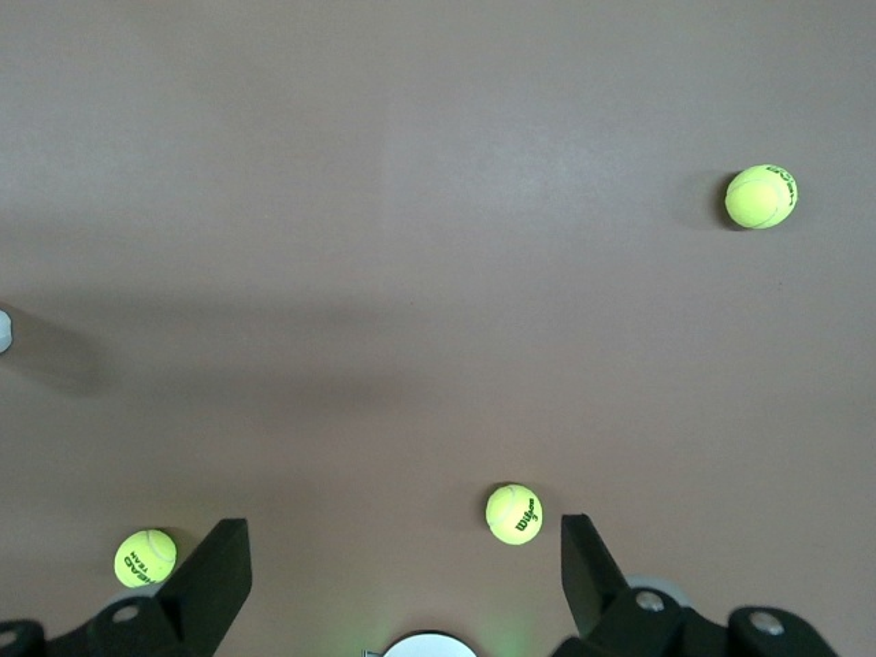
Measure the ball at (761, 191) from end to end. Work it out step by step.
Actual span ≈ 6.4 cm
Endpoints: (761, 166), (761, 227)
Span in pixels = 227 − 166 = 61 px
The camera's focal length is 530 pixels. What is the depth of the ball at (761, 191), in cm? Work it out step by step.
Distance = focal length × actual span / span in pixels = 530 × 6.4 / 61 = 55.6 cm
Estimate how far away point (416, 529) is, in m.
0.683
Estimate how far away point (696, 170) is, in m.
0.592
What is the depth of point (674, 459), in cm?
66.1
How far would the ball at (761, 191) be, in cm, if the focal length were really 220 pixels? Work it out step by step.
Distance = focal length × actual span / span in pixels = 220 × 6.4 / 61 = 23.1 cm
